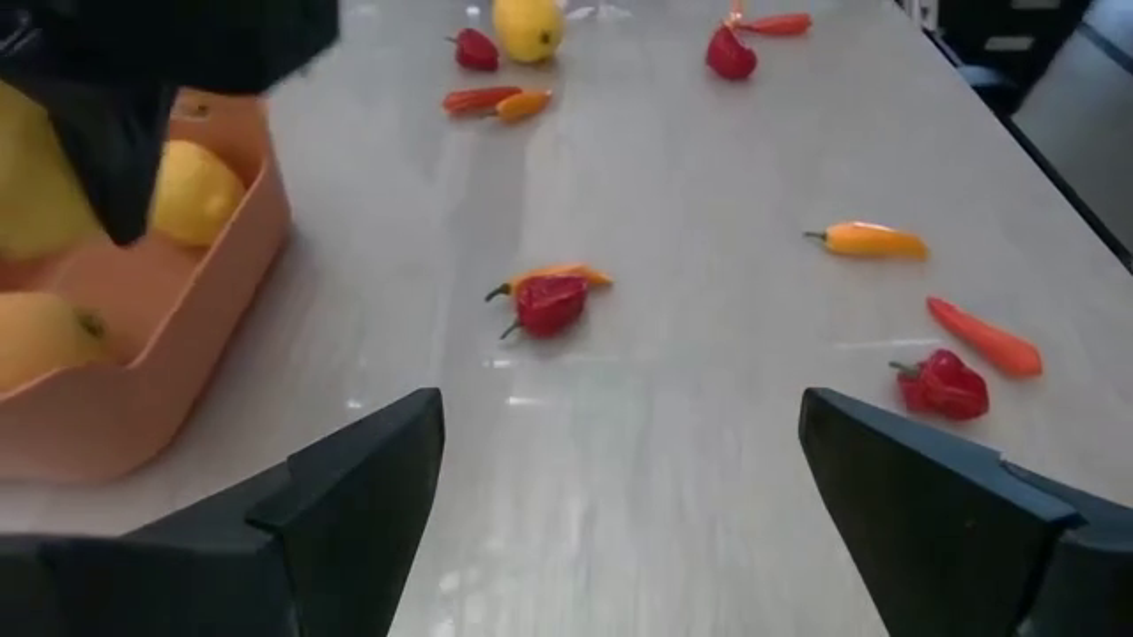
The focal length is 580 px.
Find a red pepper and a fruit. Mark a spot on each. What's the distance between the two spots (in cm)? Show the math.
Red pepper: at (942, 388), depth ≈ 23.6 cm
Fruit: at (199, 191), depth ≈ 28.8 cm
Difference in the image plane ≈ 35.5 cm
Depth difference = 28.8 - 23.6 = 5.2 cm
Distance = sqrt(difference in the image plane^2 + depth difference^2) = sqrt(35.5^2 + 5.2^2) = 35.9 cm
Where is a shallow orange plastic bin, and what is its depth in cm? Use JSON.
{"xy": [89, 422], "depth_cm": 20.5}
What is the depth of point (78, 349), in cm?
23.6
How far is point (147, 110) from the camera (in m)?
0.18
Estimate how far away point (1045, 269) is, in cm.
30.5
